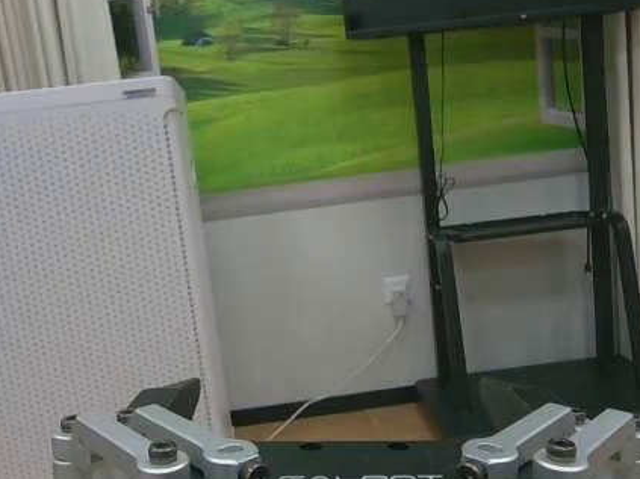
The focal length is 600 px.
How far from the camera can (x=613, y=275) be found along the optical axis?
1858 mm

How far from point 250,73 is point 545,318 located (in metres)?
1.255

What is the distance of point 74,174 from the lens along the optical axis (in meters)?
1.286

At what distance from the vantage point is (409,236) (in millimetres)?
1928

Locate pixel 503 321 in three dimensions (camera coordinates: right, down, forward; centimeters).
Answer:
(61.4, 27.5, 199.5)

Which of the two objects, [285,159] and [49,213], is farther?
[285,159]

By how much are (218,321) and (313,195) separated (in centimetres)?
50.4

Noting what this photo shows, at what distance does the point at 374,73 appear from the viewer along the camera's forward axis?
1.849m

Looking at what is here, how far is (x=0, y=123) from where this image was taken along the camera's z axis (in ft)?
4.130

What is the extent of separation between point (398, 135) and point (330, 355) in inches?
29.38

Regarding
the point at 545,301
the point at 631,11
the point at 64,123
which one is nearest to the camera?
the point at 64,123

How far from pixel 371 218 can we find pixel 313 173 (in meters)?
0.234

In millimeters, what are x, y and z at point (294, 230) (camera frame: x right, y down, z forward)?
(-81, -28, 1891)

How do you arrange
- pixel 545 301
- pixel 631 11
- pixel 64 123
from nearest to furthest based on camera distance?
pixel 64 123, pixel 631 11, pixel 545 301

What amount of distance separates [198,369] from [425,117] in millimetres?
968

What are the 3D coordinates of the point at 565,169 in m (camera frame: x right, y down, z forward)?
(0.797, -0.226, 1.945)

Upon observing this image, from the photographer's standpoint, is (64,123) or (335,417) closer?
(64,123)

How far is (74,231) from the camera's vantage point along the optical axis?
1300mm

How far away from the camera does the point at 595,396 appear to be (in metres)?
1.699

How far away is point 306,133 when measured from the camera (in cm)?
185.4

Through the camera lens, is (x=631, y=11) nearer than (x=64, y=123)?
No

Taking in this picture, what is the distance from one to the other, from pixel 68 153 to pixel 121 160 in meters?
0.113

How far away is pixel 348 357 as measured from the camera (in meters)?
1.963
